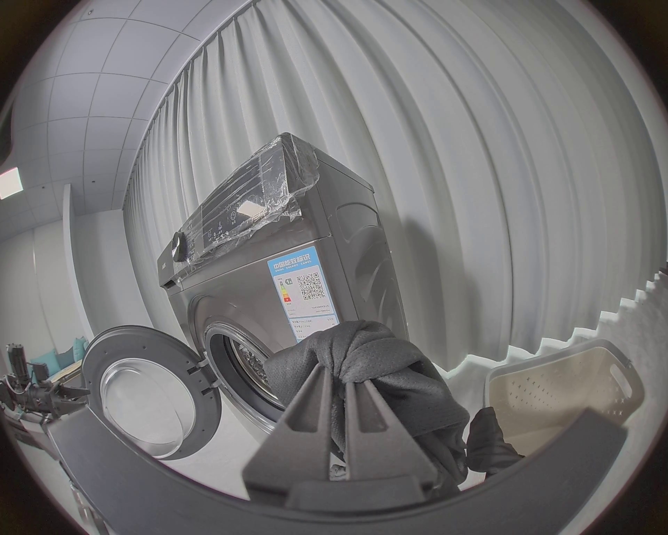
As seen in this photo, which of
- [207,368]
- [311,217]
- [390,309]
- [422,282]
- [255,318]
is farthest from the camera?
[422,282]

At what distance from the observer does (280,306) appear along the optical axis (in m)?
0.216

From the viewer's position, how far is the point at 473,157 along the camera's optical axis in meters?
0.471

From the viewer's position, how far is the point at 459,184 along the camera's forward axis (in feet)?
1.816

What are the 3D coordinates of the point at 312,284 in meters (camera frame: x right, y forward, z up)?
(-0.023, 0.189, -0.019)

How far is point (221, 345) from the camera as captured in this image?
1.426ft

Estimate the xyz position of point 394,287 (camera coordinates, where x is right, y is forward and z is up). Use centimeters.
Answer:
(15.9, 46.4, -5.7)

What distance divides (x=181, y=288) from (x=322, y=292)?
1.296 ft

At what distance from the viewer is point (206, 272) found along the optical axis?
0.272 meters

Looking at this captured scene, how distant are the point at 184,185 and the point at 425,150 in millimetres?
1531

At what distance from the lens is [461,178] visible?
540 millimetres

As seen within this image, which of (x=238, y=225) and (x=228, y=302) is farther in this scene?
(x=228, y=302)

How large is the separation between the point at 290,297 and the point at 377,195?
577mm

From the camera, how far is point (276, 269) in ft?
0.668

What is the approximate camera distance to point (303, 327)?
0.210 m

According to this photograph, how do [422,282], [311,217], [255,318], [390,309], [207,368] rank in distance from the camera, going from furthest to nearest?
[422,282]
[207,368]
[390,309]
[255,318]
[311,217]

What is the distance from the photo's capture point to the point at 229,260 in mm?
234

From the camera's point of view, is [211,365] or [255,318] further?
[211,365]

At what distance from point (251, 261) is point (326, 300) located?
108mm

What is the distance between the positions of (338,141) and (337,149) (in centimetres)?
3.5

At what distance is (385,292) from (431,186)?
45.8cm

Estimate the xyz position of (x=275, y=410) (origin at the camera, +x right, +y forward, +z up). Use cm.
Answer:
(-17.2, 42.6, -42.0)

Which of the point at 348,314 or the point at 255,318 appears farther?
the point at 255,318
